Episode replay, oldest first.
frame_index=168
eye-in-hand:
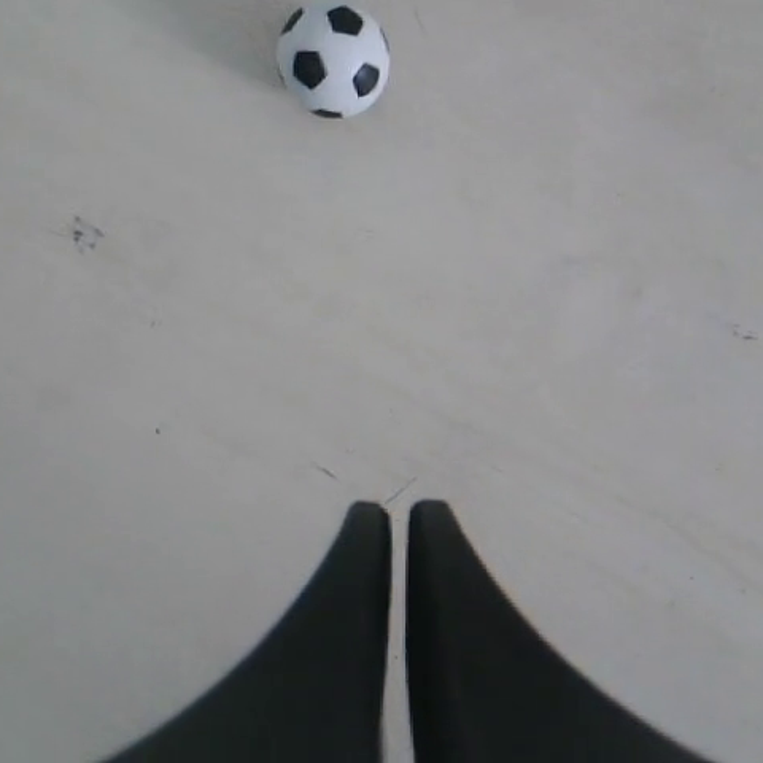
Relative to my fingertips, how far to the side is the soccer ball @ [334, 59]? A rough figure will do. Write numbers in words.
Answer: Left: two centimetres
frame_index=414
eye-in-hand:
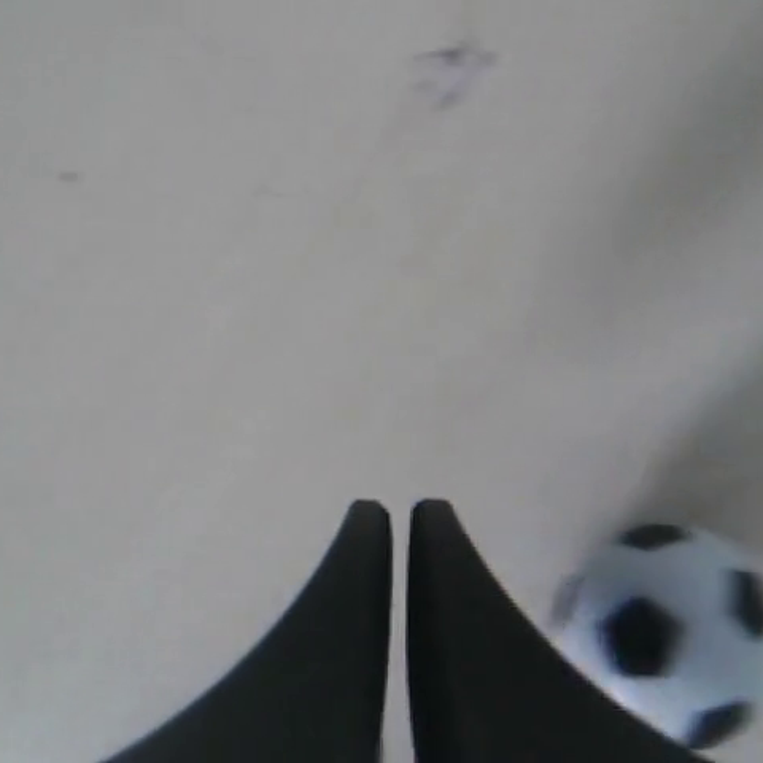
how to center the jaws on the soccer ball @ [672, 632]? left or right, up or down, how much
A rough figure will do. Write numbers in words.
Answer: Right: four centimetres / down: one centimetre
